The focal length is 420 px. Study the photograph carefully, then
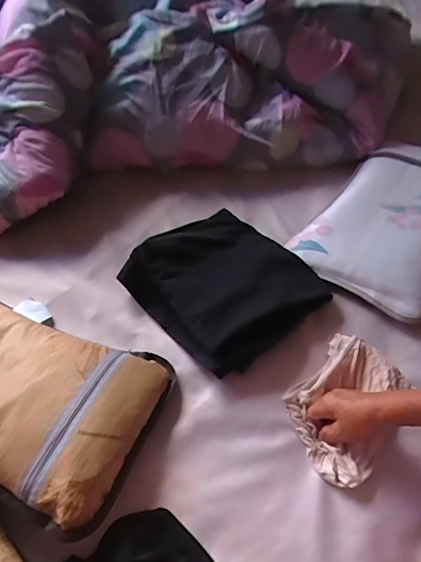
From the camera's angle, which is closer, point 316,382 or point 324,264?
point 316,382

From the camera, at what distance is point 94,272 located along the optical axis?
2.458 ft

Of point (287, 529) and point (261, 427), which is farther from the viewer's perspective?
point (261, 427)

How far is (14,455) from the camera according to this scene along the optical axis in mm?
467

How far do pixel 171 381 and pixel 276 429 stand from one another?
0.526 ft

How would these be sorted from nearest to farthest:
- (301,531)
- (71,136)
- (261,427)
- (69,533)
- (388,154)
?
1. (69,533)
2. (301,531)
3. (261,427)
4. (71,136)
5. (388,154)

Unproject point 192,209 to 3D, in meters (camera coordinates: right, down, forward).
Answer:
(-0.037, -0.149, 0.871)

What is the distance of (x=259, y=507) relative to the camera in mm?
507

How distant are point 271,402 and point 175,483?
168 mm

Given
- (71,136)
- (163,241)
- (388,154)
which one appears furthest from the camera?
(388,154)

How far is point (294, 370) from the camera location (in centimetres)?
61.9

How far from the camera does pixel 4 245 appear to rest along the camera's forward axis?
81.1 cm

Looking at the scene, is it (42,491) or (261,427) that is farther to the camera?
(261,427)

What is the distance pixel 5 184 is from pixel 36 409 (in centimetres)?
45.6

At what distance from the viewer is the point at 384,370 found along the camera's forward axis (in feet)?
1.959

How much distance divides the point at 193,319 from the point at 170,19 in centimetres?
68.2

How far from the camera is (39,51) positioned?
79.9 cm

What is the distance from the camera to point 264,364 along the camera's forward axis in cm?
61.4

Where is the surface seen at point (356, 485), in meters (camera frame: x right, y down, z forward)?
(0.178, 0.249, 0.508)

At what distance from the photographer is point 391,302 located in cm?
66.4

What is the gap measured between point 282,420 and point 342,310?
213mm

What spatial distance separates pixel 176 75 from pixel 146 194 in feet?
0.834

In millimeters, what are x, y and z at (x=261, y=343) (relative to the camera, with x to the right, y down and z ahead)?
(75, 92, 615)
